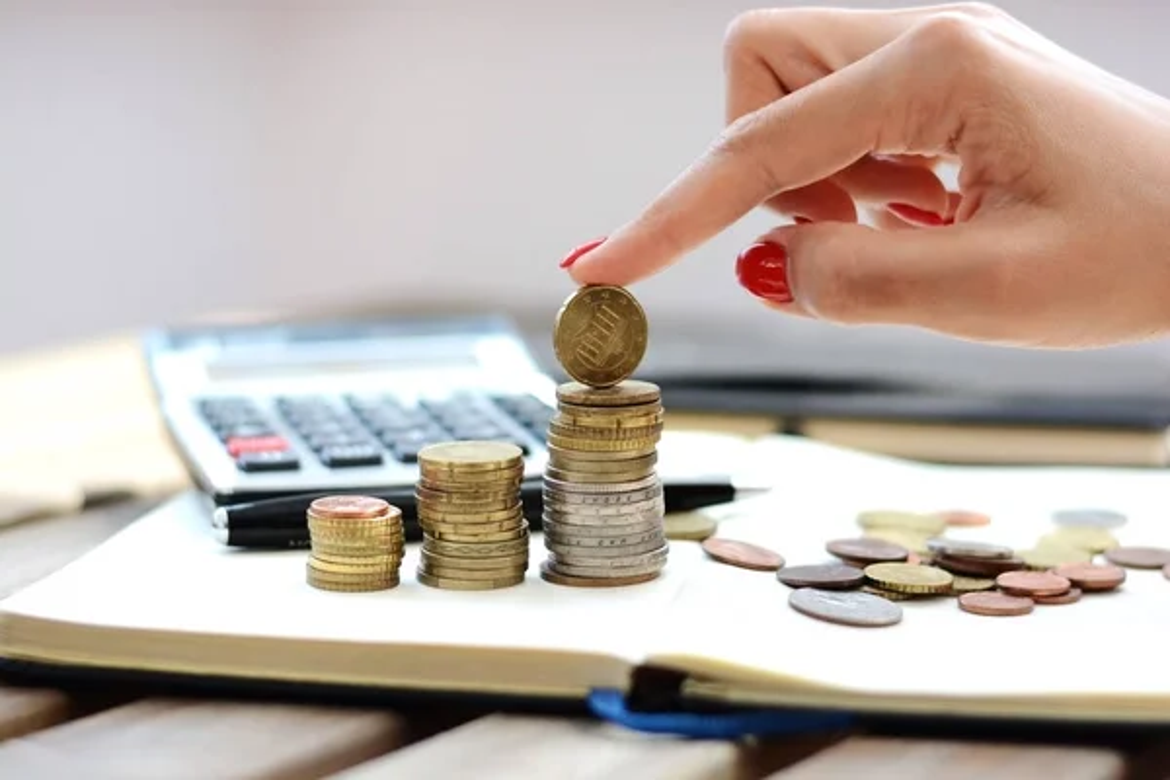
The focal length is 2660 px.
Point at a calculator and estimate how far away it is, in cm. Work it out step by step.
Pixel: (344, 402)
Edge pixels: (164, 410), (554, 387)
Span in the image = sqrt((554 - 164)^2 + (410 - 387)^2) = 391 px
Real span: about 11.0 cm
Depth = focal length * real span / span in the image = 2660 * 11.0 / 391 = 74.8 cm
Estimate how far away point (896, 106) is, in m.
0.614
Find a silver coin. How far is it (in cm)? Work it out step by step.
Pixel: (601, 552)
Edge pixels: (548, 550), (663, 545)
Span in the image = sqrt((663 - 548)^2 + (550 - 545)^2) = 115 px
Real span: about 2.6 cm
Depth = focal length * real span / span in the image = 2660 * 2.6 / 115 = 60.1 cm
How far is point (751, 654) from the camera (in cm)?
53.3
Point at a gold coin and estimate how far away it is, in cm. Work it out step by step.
Pixel: (468, 582)
Edge pixels: (418, 580), (521, 582)
Span in the image = sqrt((521 - 418)^2 + (582 - 580)^2) = 103 px
Real span: about 2.3 cm
Depth = focal length * real span / span in the image = 2660 * 2.3 / 103 = 59.4 cm
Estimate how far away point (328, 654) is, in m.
0.541
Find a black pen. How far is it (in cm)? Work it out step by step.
Pixel: (293, 509)
Edge pixels: (211, 521), (757, 490)
Span in the image = sqrt((757 - 211)^2 + (521 - 490)^2) = 547 px
Real span: about 12.8 cm
Depth = focal length * real span / span in the image = 2660 * 12.8 / 547 = 62.2 cm
